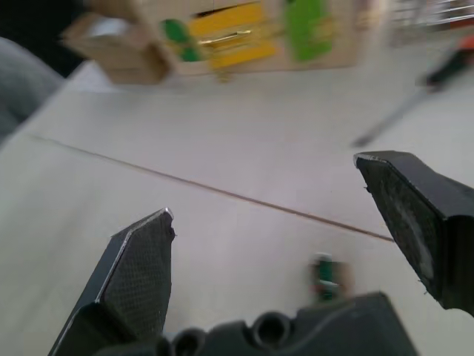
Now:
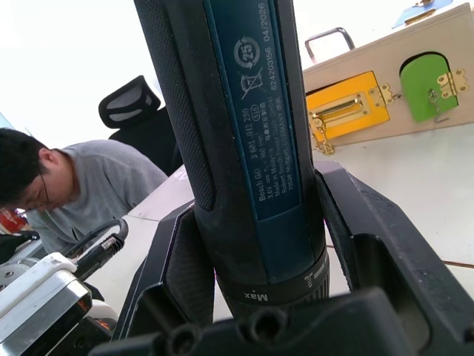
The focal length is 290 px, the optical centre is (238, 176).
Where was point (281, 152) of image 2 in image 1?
moved
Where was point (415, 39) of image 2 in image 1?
out of view
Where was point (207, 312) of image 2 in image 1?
on the gripper
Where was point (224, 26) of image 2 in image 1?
moved
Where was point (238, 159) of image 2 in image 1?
moved
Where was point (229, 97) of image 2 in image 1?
moved
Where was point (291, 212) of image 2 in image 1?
moved
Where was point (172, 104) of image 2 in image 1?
moved
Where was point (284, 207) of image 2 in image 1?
moved
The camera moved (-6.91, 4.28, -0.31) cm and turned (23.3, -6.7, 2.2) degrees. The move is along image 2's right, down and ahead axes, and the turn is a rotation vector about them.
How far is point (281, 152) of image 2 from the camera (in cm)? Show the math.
Same point in image 1: it moved, so can't triangulate
Depth by eye ≈ 6.6 cm
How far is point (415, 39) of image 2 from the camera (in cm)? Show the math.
Same point in image 1: out of view, so can't triangulate
Depth by eye ≈ 30.5 cm
